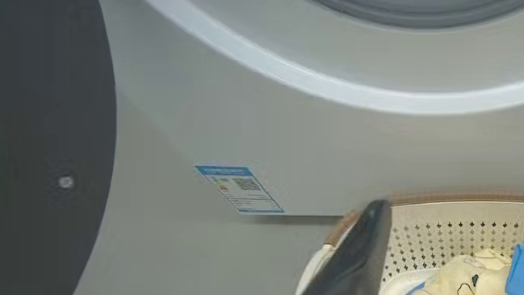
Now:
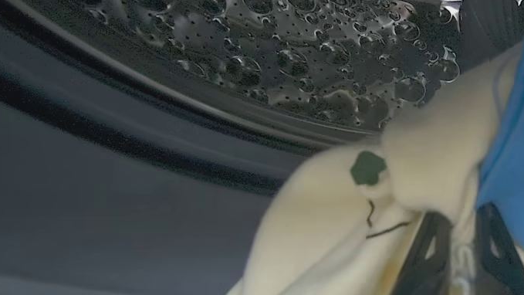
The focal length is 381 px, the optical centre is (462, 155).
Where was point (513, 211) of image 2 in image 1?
out of view
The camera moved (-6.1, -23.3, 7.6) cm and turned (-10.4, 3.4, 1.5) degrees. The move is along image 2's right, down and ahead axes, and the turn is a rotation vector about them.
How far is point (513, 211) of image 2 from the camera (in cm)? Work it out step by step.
Same point in image 1: out of view, so can't triangulate
Depth ≈ 9.5 cm
